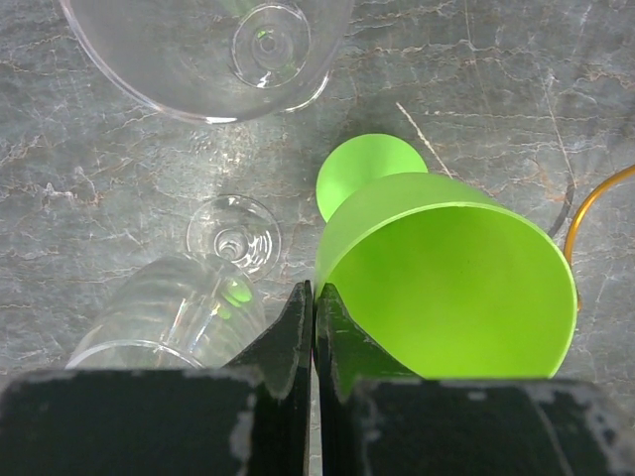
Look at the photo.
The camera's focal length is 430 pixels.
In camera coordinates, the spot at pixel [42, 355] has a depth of 338 millimeters.
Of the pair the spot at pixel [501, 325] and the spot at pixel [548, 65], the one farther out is the spot at pixel [548, 65].
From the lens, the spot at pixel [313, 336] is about 108 millimeters away.
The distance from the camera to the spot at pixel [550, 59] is 277 millimeters.
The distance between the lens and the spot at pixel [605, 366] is 352 millimeters.
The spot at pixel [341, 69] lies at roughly 277 millimeters from the camera.
